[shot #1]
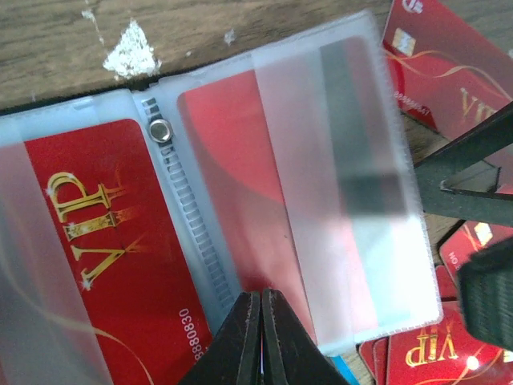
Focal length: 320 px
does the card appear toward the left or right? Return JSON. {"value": "left"}
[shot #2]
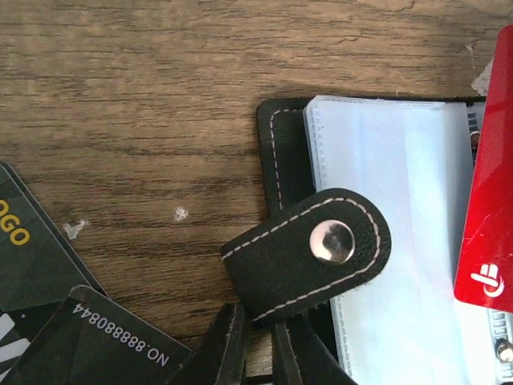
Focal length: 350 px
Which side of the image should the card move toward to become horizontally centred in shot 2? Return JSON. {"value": "right"}
